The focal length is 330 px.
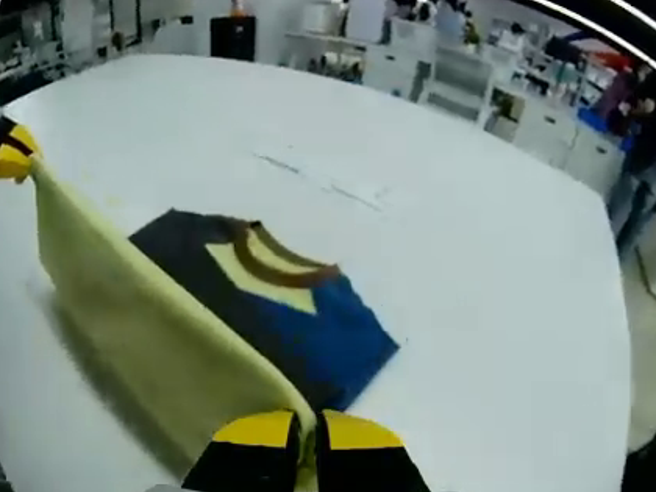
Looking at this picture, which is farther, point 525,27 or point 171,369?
point 525,27

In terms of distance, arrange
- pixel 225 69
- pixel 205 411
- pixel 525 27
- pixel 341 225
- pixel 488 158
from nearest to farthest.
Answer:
pixel 205 411 → pixel 341 225 → pixel 488 158 → pixel 225 69 → pixel 525 27

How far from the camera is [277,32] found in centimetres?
243.0

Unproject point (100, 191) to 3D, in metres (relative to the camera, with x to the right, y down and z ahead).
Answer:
(-0.369, -0.094, 0.446)

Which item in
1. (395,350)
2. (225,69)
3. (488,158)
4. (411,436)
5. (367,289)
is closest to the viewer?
(411,436)

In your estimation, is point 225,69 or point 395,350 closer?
point 395,350

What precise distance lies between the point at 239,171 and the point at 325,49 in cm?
283.9

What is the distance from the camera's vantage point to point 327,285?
1.167ft

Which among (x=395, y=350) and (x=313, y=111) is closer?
(x=395, y=350)

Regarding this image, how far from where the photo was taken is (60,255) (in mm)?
211

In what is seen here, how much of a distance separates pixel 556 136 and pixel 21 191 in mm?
2497

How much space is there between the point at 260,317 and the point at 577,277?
49.4 centimetres

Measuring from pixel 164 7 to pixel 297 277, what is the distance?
19.629 ft

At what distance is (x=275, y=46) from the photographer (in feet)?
8.220

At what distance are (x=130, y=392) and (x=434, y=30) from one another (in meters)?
2.512

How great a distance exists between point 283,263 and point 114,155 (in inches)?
17.61

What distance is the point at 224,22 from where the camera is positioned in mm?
2210

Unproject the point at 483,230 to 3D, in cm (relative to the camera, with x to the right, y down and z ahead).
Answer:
(24.6, -2.6, 48.5)

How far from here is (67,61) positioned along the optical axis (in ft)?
11.751

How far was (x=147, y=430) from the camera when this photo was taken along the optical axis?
0.214m

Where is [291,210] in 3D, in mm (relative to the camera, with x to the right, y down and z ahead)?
(-50, -50, 458)

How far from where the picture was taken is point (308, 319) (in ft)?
1.048

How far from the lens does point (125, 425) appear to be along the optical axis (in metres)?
0.211
